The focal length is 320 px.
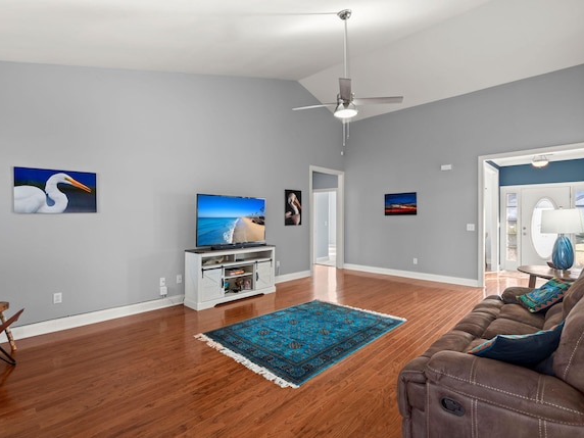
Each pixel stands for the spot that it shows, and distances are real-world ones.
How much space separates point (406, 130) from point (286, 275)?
12.4ft

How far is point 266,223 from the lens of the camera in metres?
5.77

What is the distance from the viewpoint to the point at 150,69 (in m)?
4.24

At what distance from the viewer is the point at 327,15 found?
11.4 feet

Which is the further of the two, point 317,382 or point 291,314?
point 291,314

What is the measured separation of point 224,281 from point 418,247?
3.86 m

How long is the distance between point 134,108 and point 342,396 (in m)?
4.06

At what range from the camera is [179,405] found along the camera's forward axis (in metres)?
2.15

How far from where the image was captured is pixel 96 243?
3.85m

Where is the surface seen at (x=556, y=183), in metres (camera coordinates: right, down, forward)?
(5.61, -0.76, 6.57)

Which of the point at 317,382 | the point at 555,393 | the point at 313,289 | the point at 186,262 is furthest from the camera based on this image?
the point at 313,289

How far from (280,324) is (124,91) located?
3462 millimetres

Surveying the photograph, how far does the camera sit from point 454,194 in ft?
18.9

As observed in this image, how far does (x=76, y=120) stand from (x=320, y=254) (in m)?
6.97

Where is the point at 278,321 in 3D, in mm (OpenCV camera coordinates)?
(-160, 1216, 3789)

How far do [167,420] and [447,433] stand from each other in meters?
1.62

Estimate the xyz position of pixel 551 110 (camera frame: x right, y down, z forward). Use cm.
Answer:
(395, -164, 472)

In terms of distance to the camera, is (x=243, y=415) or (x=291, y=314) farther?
(x=291, y=314)

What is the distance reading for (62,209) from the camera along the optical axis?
11.9ft

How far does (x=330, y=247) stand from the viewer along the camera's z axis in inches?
419

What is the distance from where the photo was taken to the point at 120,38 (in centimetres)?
323

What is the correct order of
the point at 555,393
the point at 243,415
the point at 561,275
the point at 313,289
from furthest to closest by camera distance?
the point at 313,289, the point at 561,275, the point at 243,415, the point at 555,393

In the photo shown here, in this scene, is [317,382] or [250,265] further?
[250,265]
